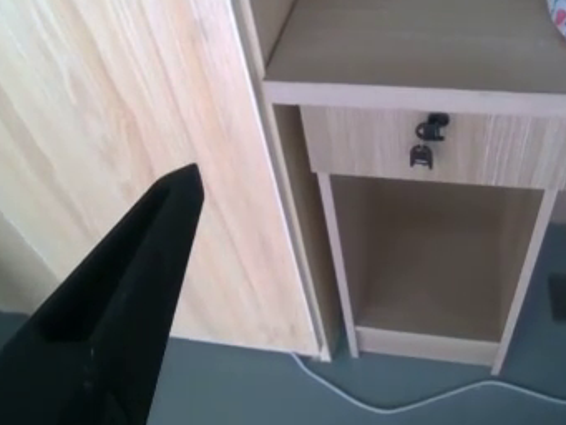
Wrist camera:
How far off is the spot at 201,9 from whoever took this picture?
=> It's about 0.465 m away.
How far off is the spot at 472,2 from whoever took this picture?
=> It's about 0.540 m away.
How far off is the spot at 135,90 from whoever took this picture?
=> It's about 0.555 m away.
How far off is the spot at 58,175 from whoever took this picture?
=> It's about 0.694 m away.
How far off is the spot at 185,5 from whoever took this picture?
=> It's about 0.467 m away.
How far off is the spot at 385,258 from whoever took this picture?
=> It's about 0.965 m away.
